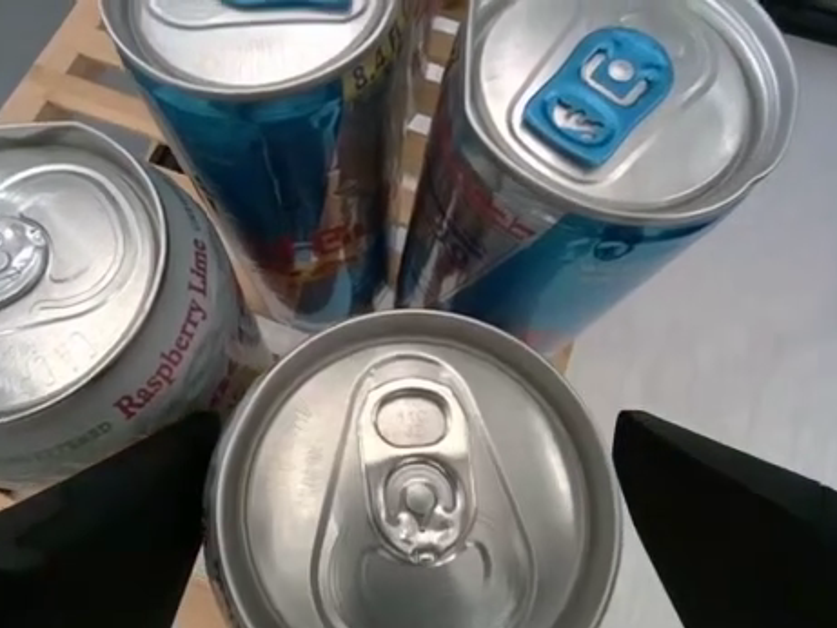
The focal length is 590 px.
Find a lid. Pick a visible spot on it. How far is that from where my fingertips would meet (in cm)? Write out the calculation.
Where the fingertips would meet: pixel (411, 435), depth ≈ 11.0 cm
Lid: pixel (632, 93), depth ≈ 8.3 cm
Forward = object depth - fingertip depth = 8.3 - 11.0 = -2.7 cm
Right of the fingertips ≈ 2.9 cm
Down from the fingertips ≈ -5.3 cm
Straight-line distance = √(forward² + right² + down²) = √((-2.7)² + 2.9² + (-5.3)²) = 6.6 cm
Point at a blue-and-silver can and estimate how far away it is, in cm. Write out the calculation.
Pixel: (612, 124)
Edge pixels: (432, 127), (742, 197)
Size in the image = √((742 - 432)² + (197 - 127)²) = 318 px
Real size ≈ 4.5 cm
Distance = focal length × real size / size in the image = 590 × 4.5 / 318 = 8.3 cm
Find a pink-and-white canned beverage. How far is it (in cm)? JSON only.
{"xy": [31, 320], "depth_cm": 9.3}
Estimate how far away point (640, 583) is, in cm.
34.2
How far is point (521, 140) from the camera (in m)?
0.08
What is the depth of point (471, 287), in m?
0.11
